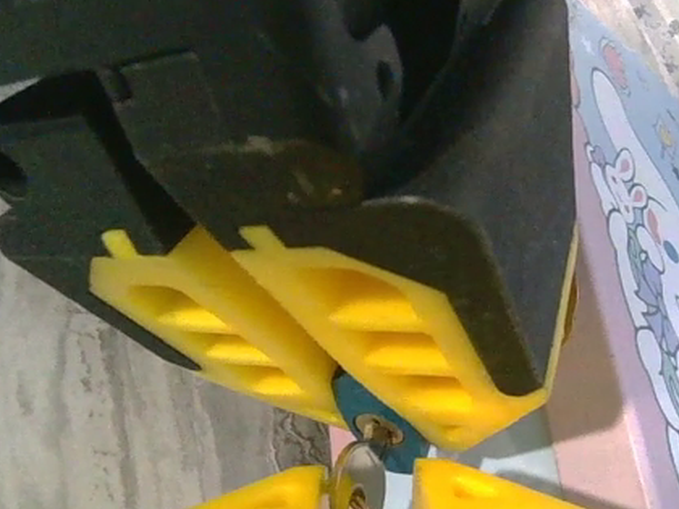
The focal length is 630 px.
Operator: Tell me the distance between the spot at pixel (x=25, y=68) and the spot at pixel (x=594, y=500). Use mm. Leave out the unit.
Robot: 95
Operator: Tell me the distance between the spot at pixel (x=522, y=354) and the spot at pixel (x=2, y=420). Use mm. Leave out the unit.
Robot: 106
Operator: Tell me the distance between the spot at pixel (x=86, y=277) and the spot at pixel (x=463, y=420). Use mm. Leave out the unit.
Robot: 52
